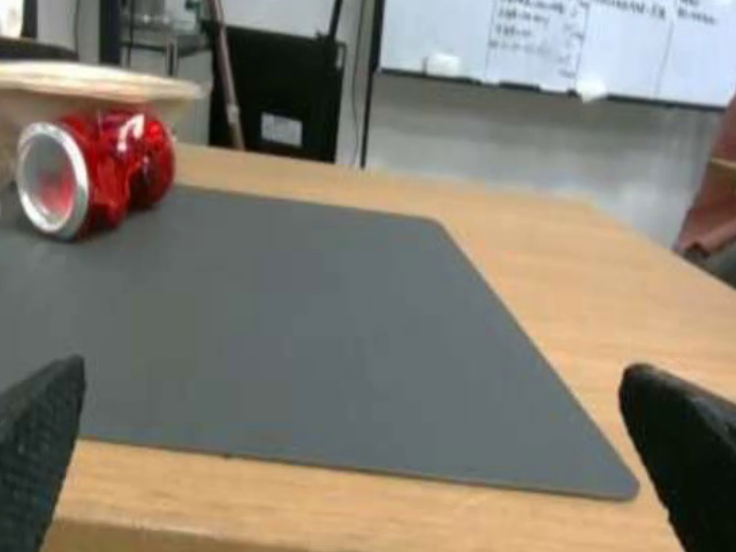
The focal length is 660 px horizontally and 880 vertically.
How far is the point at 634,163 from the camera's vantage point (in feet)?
10.420

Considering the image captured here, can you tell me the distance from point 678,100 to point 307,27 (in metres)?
1.510

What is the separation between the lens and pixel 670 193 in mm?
3226

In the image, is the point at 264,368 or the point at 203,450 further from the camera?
the point at 264,368

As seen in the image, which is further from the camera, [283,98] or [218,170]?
[283,98]

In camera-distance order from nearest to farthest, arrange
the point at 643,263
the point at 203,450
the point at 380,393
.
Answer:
the point at 203,450
the point at 380,393
the point at 643,263

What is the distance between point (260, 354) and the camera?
31.3 cm

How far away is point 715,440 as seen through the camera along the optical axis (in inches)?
3.87

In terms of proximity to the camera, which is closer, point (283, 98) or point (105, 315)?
point (105, 315)

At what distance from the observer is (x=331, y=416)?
0.890 ft

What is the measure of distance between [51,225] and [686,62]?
2.861 metres

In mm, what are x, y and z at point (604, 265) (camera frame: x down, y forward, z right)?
(-5, 589, 200)

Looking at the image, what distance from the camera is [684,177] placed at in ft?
10.546

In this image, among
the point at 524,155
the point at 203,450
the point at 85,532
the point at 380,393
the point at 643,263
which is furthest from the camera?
the point at 524,155

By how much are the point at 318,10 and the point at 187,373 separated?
8.546ft

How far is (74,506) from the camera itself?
19.3 centimetres

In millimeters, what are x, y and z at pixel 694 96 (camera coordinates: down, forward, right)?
(-533, 2832, 1297)

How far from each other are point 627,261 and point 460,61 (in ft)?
7.007

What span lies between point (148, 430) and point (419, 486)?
0.335ft

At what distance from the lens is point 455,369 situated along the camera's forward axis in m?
0.336

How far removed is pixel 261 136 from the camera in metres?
2.851

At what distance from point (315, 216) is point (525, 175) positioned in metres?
2.666

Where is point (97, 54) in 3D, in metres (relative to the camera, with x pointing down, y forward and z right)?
(-0.360, 1.396, -0.587)
